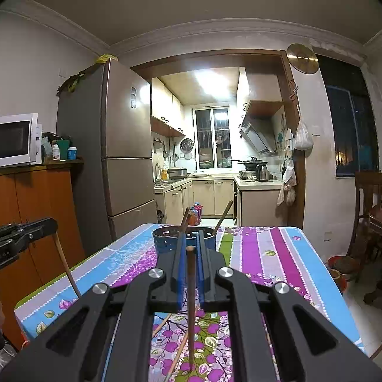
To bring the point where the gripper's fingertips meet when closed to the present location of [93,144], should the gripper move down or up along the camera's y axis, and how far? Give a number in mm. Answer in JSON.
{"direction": "up", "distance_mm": 328}

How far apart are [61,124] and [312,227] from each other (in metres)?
2.34

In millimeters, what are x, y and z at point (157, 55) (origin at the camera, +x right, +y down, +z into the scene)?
(-344, -1390, 1443)

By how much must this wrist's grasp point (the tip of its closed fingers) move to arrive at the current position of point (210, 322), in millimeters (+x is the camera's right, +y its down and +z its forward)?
(36, 218, 156)

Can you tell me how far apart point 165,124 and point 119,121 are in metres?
1.53

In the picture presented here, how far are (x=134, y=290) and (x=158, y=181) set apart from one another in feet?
8.98

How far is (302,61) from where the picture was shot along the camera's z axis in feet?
3.76

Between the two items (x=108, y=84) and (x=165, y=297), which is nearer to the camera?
(x=165, y=297)

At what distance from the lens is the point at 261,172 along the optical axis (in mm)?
2064

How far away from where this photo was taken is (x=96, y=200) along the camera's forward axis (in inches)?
40.46

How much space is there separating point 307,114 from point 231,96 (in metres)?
2.20

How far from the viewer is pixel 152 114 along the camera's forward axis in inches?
78.65

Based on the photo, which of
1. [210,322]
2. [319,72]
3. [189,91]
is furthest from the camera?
[189,91]

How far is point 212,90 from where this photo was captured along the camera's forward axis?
280.8cm

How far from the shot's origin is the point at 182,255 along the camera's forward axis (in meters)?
0.10

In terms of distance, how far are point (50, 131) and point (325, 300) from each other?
1.78m

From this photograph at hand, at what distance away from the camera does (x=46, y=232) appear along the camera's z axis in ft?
0.49

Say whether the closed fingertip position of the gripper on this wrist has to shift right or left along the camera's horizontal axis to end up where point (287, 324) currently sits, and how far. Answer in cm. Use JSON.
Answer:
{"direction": "right", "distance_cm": 3.3}

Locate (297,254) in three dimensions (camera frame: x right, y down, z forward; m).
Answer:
(0.347, 0.205, 0.488)

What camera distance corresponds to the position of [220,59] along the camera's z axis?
1.41 meters

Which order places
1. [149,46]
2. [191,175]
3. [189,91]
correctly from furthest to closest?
[191,175], [189,91], [149,46]

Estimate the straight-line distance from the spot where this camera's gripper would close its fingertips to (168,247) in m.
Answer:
0.29

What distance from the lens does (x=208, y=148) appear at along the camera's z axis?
12.212ft

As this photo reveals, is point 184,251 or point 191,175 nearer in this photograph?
point 184,251

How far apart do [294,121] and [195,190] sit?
2.25m

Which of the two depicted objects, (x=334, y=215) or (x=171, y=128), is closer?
(x=334, y=215)

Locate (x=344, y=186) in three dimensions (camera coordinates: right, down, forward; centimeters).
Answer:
(148.2, -5.1, 126.6)
